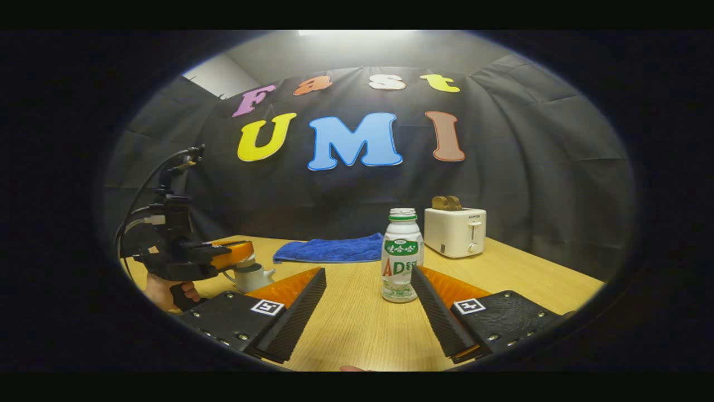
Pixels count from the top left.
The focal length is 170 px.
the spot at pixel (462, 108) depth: 517 mm.
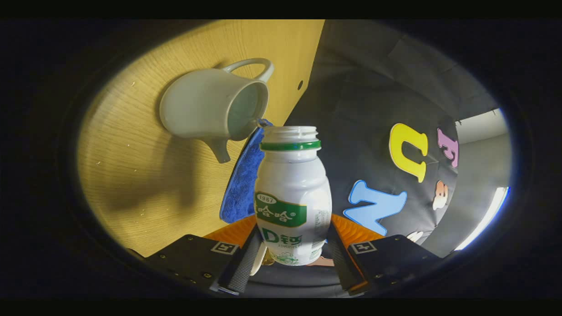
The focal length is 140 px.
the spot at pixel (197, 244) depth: 61 mm.
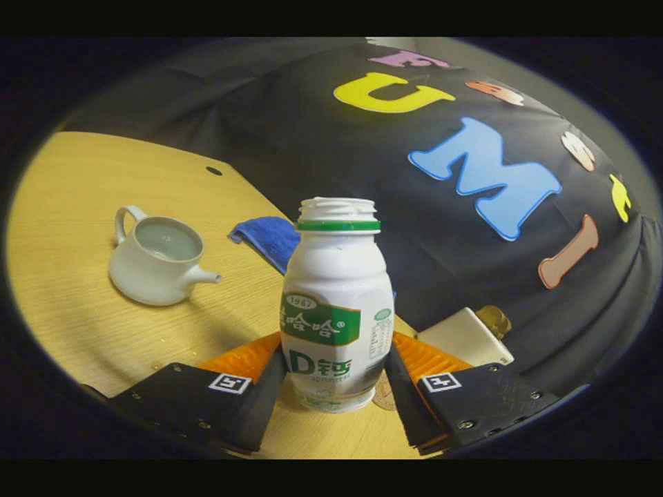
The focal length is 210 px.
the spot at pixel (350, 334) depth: 85 mm.
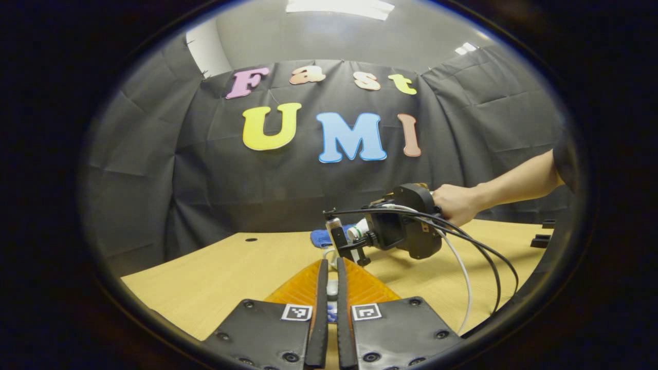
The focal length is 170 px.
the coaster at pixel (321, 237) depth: 609 mm.
